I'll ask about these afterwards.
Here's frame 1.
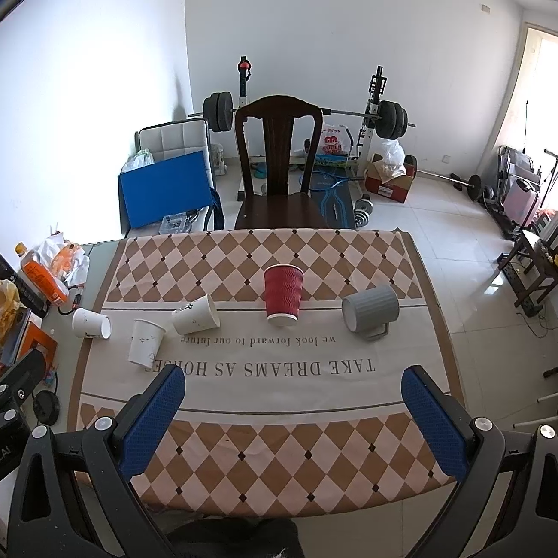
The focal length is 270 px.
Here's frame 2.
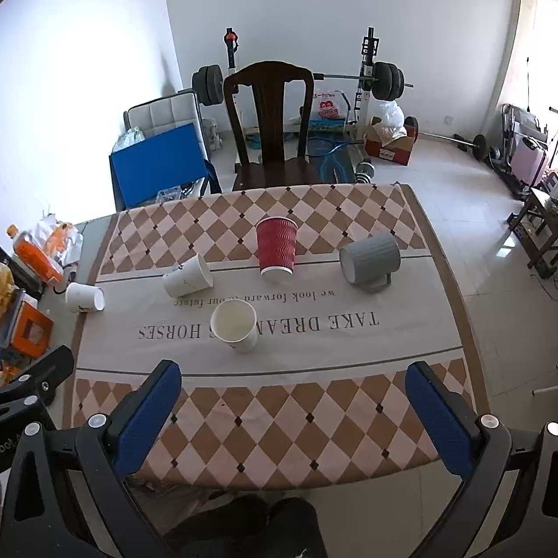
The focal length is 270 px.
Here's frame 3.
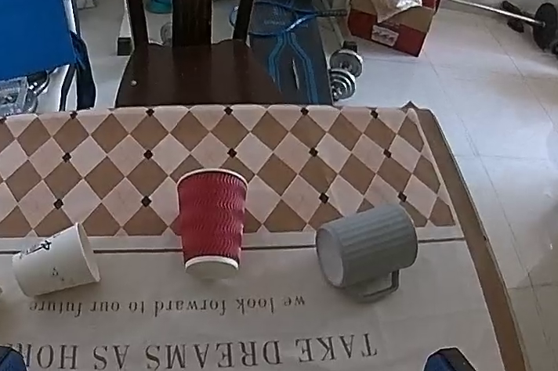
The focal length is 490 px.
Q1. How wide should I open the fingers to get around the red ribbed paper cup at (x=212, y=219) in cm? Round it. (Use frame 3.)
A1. 8 cm

